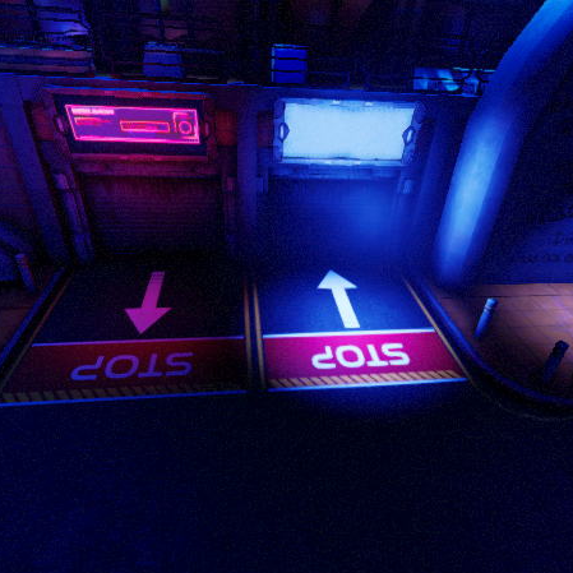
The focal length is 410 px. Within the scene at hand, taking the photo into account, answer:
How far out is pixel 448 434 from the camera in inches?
292

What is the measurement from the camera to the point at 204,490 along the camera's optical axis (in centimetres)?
633

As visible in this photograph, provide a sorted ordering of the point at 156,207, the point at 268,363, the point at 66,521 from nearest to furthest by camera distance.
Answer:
the point at 66,521
the point at 268,363
the point at 156,207

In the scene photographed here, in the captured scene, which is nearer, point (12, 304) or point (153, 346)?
point (153, 346)

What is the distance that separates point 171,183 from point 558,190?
10386 mm

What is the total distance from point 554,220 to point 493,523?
8451 mm

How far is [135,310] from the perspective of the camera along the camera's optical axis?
34.2ft

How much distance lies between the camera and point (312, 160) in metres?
11.0

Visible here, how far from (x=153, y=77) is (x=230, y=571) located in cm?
1016

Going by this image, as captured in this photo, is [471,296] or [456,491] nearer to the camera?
[456,491]

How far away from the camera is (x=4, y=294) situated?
1050 centimetres

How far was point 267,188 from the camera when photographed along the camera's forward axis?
11822 mm

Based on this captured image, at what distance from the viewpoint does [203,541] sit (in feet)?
18.6

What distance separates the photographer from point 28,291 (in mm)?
10489

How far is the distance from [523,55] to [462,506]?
30.1 ft

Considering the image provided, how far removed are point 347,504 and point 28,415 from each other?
5.96m

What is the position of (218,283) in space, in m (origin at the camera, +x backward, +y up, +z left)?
(-11.70, 0.02, 1.90)

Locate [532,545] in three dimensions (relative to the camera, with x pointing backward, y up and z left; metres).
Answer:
(-5.71, -3.88, -3.68)

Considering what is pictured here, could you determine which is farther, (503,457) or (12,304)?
(12,304)

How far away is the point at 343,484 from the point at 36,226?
34.6 ft

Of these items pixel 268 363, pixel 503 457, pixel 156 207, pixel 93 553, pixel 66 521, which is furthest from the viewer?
pixel 156 207

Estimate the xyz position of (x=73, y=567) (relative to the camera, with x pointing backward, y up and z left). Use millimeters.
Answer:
(-5334, -3809, 2876)

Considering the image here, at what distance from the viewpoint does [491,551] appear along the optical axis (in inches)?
221
